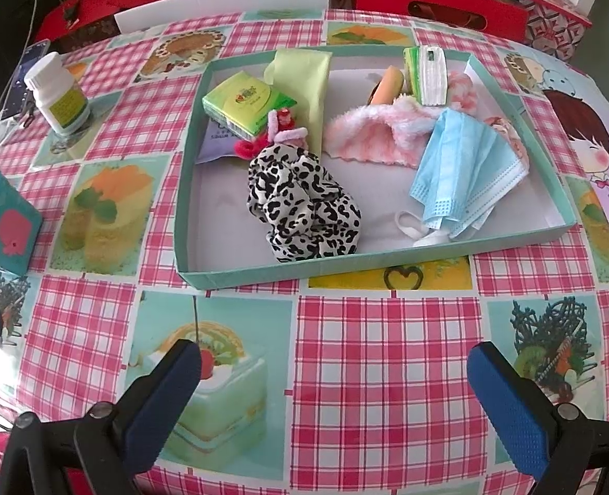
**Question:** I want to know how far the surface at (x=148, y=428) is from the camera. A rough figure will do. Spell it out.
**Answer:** seven centimetres

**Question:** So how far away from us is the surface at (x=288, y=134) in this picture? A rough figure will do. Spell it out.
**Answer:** twenty-one centimetres

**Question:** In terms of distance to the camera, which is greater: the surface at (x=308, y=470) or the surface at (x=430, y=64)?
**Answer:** the surface at (x=430, y=64)

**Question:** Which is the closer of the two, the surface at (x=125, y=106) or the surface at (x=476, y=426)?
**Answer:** the surface at (x=476, y=426)

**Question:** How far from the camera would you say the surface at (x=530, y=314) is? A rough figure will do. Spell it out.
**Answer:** eighteen centimetres

